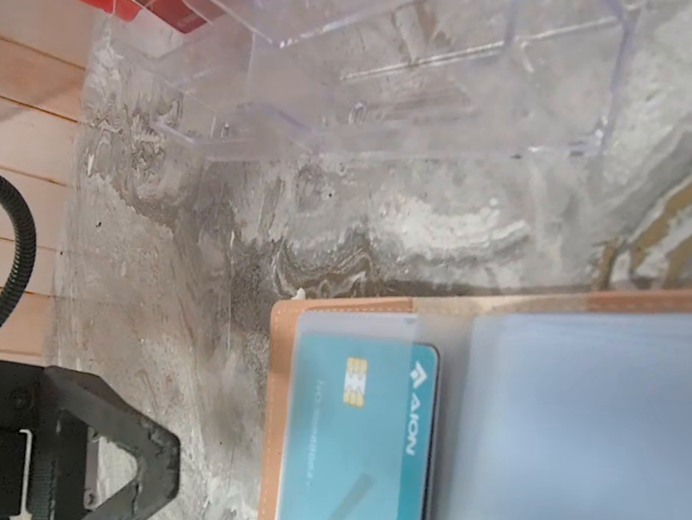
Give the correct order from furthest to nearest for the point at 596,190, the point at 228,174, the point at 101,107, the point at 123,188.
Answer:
the point at 101,107 → the point at 123,188 → the point at 228,174 → the point at 596,190

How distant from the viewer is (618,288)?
10.8 centimetres

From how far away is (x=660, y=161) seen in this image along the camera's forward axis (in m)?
0.107

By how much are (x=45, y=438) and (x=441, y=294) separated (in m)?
0.131

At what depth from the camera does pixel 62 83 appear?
2.039 ft

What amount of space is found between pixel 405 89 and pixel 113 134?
34.3 centimetres

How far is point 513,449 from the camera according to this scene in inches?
4.27

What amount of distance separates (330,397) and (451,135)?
70 mm

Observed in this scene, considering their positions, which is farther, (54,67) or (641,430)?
(54,67)

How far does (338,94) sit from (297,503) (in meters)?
0.120

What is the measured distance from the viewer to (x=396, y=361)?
13.7cm

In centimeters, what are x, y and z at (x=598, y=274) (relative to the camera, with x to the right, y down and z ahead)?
(4.7, 0.3, 11.1)

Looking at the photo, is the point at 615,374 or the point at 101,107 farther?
the point at 101,107

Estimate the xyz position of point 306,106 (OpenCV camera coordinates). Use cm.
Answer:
(-1.5, -4.9, 21.0)

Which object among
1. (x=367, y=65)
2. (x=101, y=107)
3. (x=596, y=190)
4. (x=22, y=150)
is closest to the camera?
(x=596, y=190)

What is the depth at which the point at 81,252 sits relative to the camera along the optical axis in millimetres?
479

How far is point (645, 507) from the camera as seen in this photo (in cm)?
8.9

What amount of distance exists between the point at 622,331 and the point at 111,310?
0.349m

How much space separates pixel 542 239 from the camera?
0.401 feet

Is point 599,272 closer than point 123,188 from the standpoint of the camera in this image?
Yes

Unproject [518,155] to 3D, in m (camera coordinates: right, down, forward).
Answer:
(0.037, -0.020, 0.131)

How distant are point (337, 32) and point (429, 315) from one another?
10.8cm

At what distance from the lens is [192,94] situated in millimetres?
311
